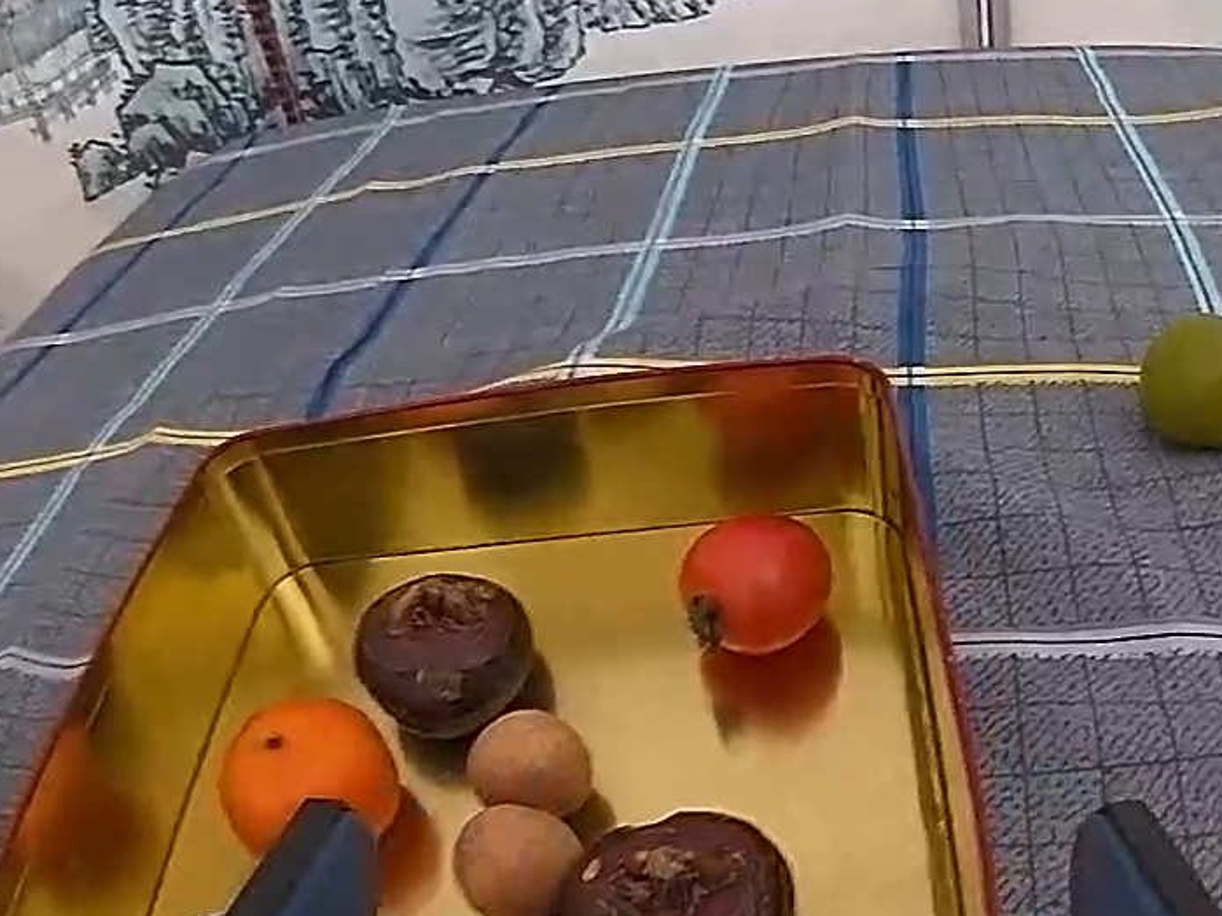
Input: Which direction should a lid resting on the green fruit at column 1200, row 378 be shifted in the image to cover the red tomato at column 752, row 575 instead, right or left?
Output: Left
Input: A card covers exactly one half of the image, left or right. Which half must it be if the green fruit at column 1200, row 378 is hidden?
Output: Right
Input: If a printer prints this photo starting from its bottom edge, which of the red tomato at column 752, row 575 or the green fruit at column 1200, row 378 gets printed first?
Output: The red tomato
